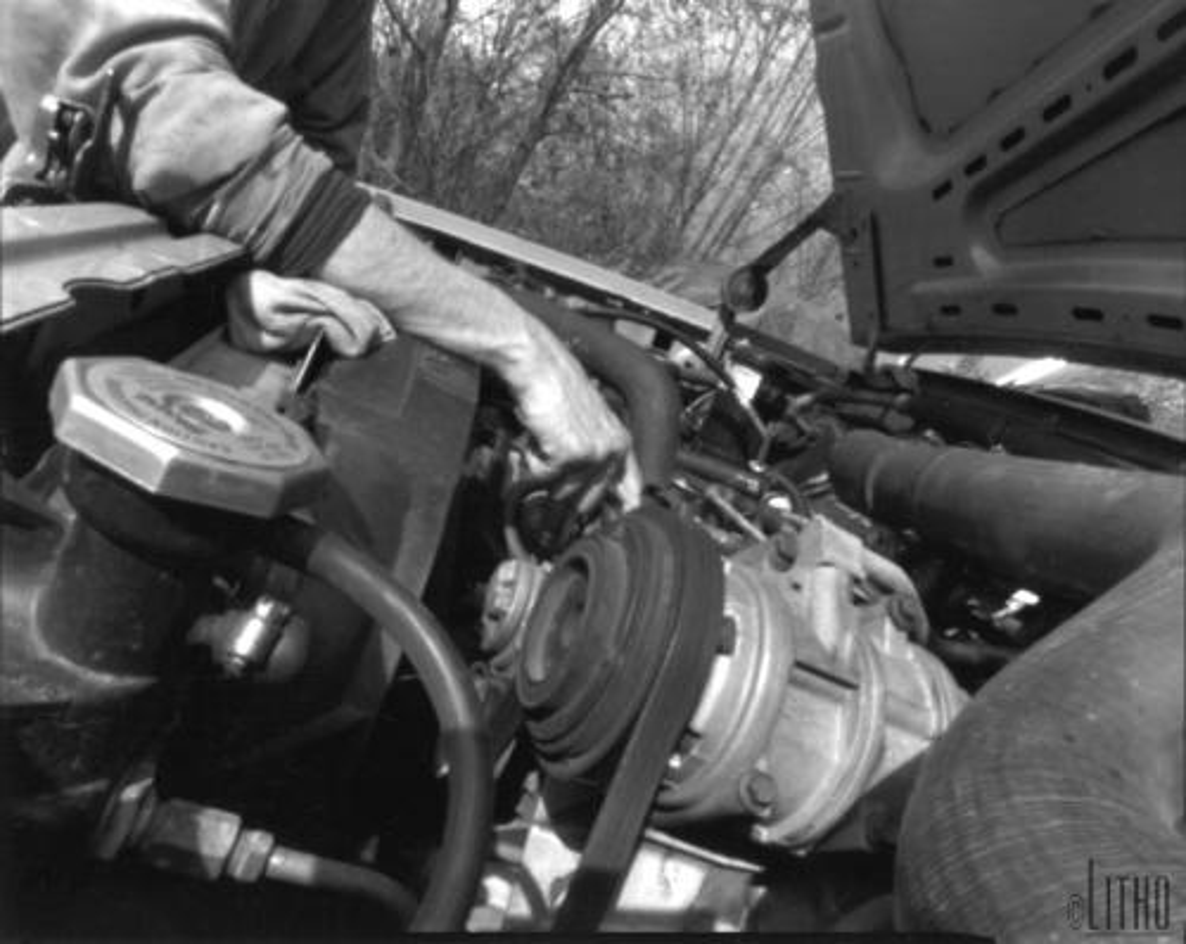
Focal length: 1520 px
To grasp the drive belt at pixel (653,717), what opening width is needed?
20 millimeters.

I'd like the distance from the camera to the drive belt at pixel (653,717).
618 millimeters.

